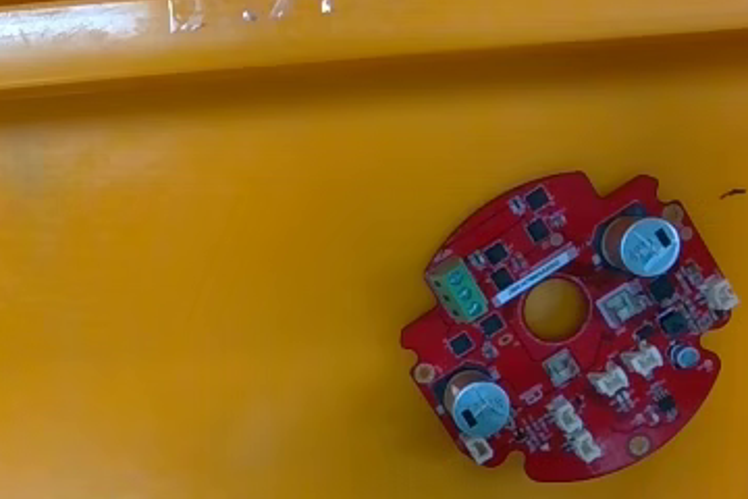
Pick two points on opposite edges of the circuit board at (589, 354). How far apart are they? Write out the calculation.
Physical size ≈ 9.1 cm
Edge pixels: (486, 204), (656, 451)
Size in pixels = √((656 − 486)² + (451 − 204)²) = 300 px
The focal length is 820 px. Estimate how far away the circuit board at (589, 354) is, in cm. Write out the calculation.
Distance = focal length × physical size ÷ size in pixels = 820 × 9.1 ÷ 300 = 24.9 cm
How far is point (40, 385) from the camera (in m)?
0.25
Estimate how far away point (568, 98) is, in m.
0.23
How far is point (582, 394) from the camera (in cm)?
24.1
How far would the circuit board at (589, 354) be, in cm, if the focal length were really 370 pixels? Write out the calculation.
Distance = focal length × physical size ÷ size in pixels = 370 × 9.1 ÷ 300 = 11.2 cm
